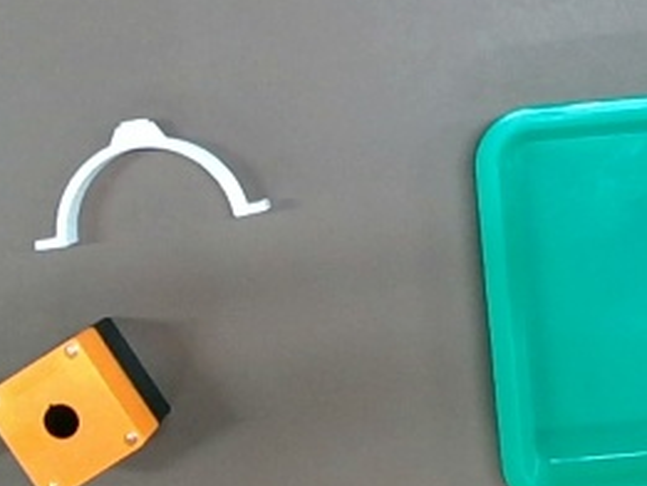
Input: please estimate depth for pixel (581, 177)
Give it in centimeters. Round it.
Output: approx. 61 centimeters
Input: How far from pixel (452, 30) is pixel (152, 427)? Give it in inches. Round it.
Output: approx. 12 inches
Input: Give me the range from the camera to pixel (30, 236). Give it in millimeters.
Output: approx. 660 millimeters
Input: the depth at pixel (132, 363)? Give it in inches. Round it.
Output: approx. 26 inches
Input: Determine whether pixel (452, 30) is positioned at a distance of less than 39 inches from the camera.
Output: yep
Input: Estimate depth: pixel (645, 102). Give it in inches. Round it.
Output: approx. 23 inches
